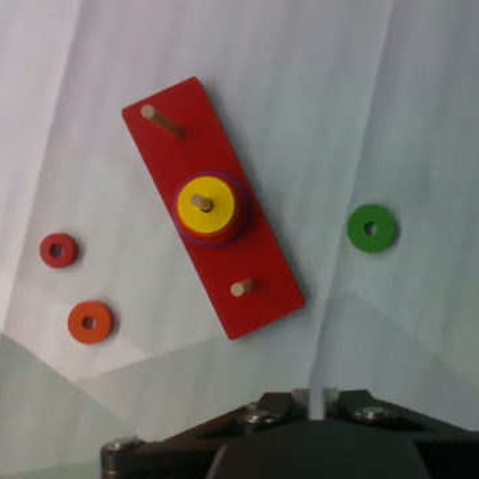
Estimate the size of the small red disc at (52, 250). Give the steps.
Actual size ≈ 2.5 cm
Endpoints: (40, 250), (77, 250)
Size in the image = 77 - 40 = 37 px
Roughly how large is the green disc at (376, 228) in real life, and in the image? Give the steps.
Actual size ≈ 3.3 cm
Endpoints: (347, 228), (395, 228)
Size in the image = 395 - 347 = 48 px
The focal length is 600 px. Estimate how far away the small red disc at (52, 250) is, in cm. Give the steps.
Distance = focal length * actual size / size in the image = 600 * 2.5 / 37 = 40.5 cm
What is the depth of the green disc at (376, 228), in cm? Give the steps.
Distance = focal length * actual size / size in the image = 600 * 3.3 / 48 = 41.2 cm
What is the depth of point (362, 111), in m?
0.428
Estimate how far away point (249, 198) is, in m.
0.412
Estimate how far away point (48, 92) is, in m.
0.427
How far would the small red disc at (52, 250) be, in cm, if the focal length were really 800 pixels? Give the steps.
Distance = focal length * actual size / size in the image = 800 * 2.5 / 37 = 54.1 cm
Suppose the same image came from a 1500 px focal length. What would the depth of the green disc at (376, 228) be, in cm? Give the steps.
Distance = focal length * actual size / size in the image = 1500 * 3.3 / 48 = 103.1 cm
